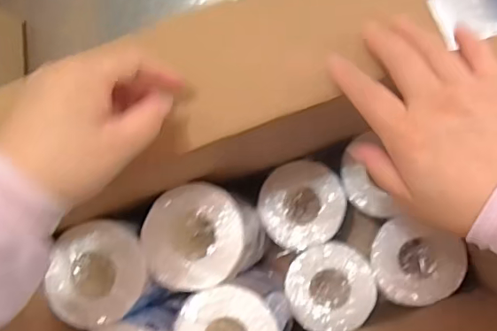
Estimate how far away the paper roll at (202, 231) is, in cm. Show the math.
Opposite edges: (140, 237), (265, 237)
Physical span ≈ 12.7 cm
Apparent span = 265 − 140 = 125 px
Focal length ≈ 490 px
Depth = focal length × physical span / apparent span = 490 × 12.7 / 125 = 49.8 cm
